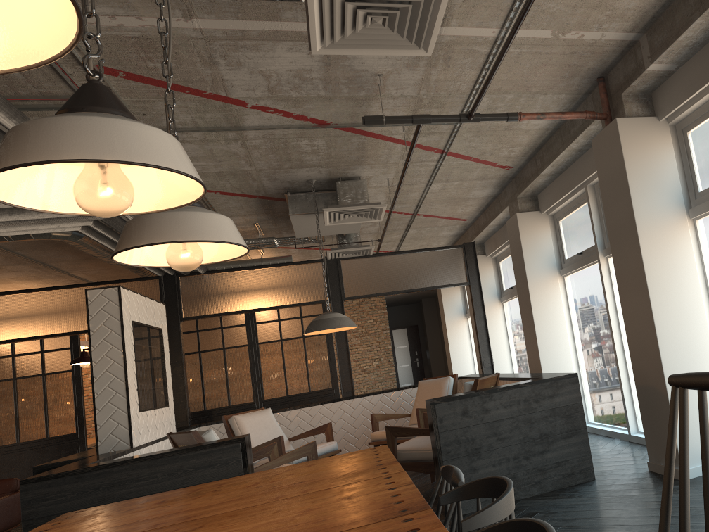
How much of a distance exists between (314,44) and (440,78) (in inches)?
57.9

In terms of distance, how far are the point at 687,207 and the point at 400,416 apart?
4.15 metres

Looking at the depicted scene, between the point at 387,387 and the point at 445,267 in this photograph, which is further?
the point at 387,387

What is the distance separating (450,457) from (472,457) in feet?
0.52

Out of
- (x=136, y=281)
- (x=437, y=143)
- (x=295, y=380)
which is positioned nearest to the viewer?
(x=437, y=143)

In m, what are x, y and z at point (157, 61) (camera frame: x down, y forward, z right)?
(-1.20, 3.98, -1.10)

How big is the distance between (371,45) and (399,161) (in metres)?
2.93

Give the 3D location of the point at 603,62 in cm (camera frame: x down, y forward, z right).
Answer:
(-154, 408, 180)

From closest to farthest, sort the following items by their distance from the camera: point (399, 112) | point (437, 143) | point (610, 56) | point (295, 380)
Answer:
point (610, 56), point (399, 112), point (437, 143), point (295, 380)

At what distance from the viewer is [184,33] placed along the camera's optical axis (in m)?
3.68

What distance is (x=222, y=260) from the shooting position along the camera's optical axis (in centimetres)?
220

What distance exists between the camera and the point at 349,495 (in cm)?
170

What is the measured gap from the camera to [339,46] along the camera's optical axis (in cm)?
308

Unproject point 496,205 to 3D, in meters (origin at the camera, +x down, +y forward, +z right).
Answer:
(-0.83, 7.73, 1.85)

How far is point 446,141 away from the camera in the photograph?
551cm

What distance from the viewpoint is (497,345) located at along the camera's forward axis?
9286 millimetres

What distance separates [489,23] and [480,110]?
4.29 feet

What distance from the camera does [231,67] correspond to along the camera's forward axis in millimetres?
4057

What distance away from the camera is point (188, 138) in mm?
5160

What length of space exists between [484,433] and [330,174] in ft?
10.4

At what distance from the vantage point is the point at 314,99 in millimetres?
4547

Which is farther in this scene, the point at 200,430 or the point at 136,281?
the point at 136,281

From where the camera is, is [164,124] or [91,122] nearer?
[91,122]
